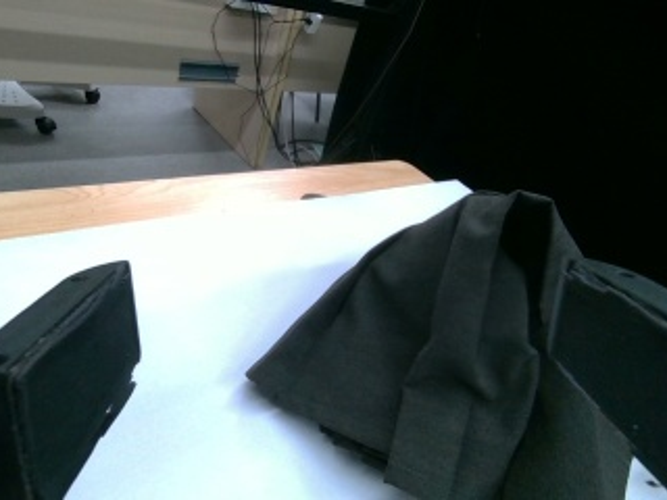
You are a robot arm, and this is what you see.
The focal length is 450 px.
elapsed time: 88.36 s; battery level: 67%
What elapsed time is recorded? 88.36 s
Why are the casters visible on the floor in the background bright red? The casters in the background are not bright red; they are black.
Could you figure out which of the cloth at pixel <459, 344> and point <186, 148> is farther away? point <186, 148>
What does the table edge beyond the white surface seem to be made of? Wood or wood-effect laminate
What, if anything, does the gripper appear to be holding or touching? The right jaw appears to be against the dark fabric, but nothing is clearly gripped between the two jaws.
